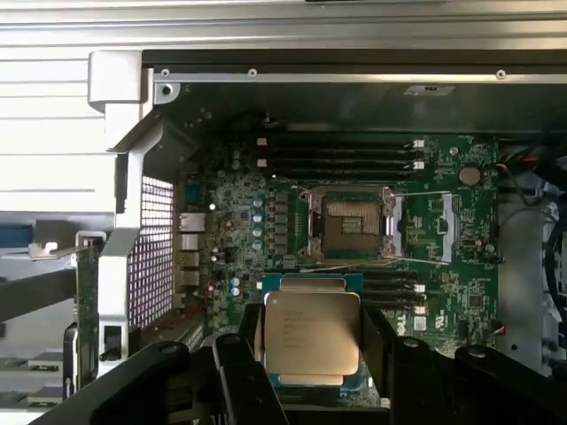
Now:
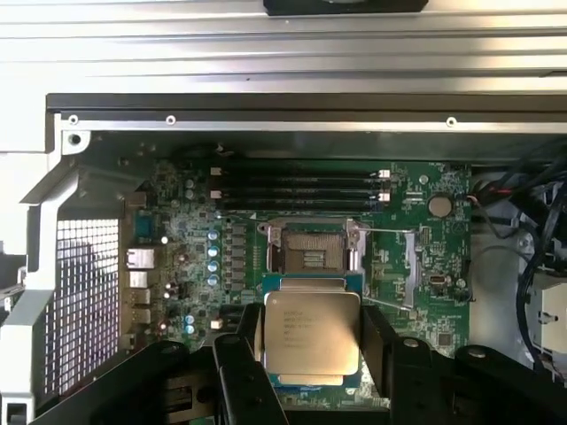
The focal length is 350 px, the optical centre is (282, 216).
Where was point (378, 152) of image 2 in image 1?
[412, 124]
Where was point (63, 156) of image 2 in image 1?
[154, 105]
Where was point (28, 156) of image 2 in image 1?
[124, 106]
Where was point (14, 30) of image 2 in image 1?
[68, 16]
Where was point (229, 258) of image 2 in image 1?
[272, 224]
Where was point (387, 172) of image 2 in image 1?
[421, 142]
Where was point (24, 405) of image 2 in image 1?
[119, 328]
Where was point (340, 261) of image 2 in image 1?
[377, 227]
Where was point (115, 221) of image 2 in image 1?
[171, 186]
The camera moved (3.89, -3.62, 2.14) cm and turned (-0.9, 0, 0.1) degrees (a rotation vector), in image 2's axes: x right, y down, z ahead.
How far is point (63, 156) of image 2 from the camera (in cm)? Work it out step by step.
In image 1: (154, 105)
Lens distortion: small
Without the rotation = (154, 105) rotated by (0.9, 0, -0.1) degrees = (153, 99)
Parallax in x = 153 - 63 = 90 px
Pixels from centre = 153 - 282 = -129 px
Depth = (focal length × move right - pixels from centre × move ahead) / parallax = (350 × 3.89 - (-129) × 2.14) / 90 = (1361.5 - (-276.06)) / 90 = 1637.56 / 90 = 18.2 cm
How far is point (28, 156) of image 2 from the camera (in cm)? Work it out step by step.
In image 1: (124, 106)
Lens distortion: small
Without the rotation = (124, 106) rotated by (0.9, 0, -0.1) degrees = (123, 100)
Parallax in x = 123 - 28 = 95 px
Pixels from centre = 123 - 282 = -159 px
Depth = (focal length × move right - pixels from centre × move ahead) / parallax = (350 × 3.89 - (-159) × 2.14) / 95 = (1361.5 - (-340.26)) / 95 = 1701.76 / 95 = 17.9 cm
